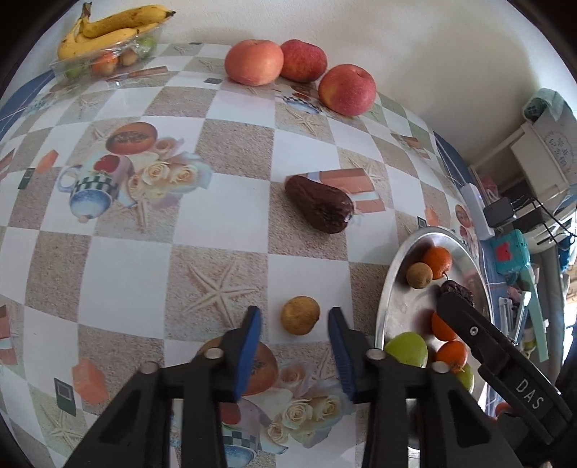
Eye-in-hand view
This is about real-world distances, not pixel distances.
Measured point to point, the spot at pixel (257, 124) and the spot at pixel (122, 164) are 0.126 m apart.
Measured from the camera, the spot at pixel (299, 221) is 0.168 m away.
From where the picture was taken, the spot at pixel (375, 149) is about 0.235 m away.
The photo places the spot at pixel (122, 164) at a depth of 0.127 m.
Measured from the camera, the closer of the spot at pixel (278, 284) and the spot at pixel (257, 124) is the spot at pixel (278, 284).
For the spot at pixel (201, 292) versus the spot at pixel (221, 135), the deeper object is the spot at pixel (221, 135).
